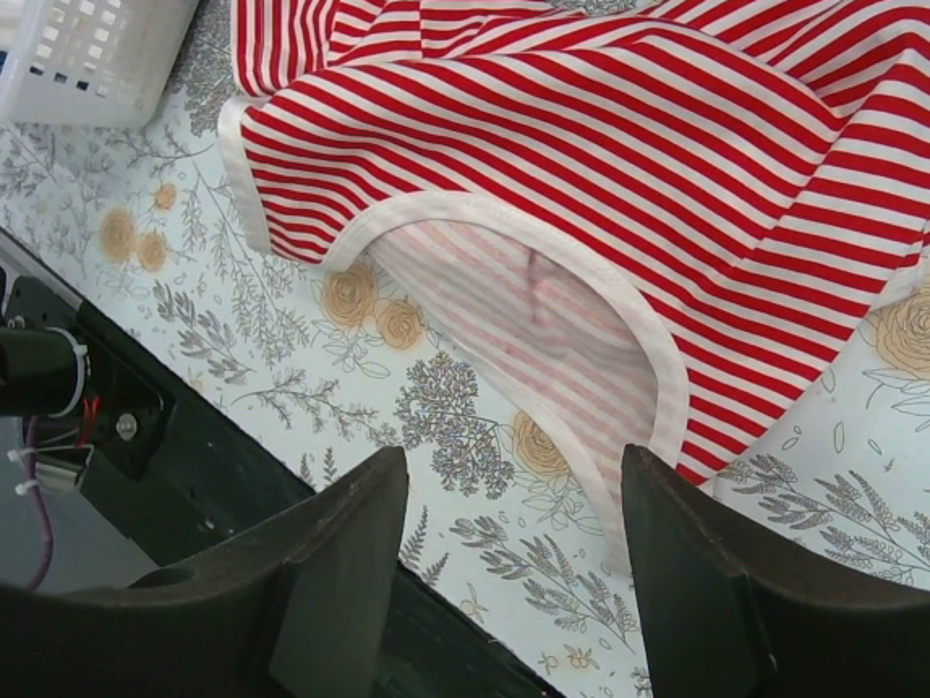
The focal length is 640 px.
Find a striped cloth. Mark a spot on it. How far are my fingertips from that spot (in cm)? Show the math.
Where the fingertips would meet: pixel (513, 460), depth ≈ 14.9 cm
Striped cloth: pixel (718, 161), depth ≈ 23.8 cm
Ahead = object depth - fingertip depth = 23.8 - 14.9 = 8.9 cm
Right of the fingertips ≈ 7.6 cm
Down from the fingertips ≈ -10.1 cm
Total distance = √(ahead² + right² + down²) = √(8.9² + 7.6² + (-10.1)²) = 15.5 cm
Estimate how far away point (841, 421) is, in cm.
26.4
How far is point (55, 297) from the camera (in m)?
0.478
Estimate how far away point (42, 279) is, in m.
0.491
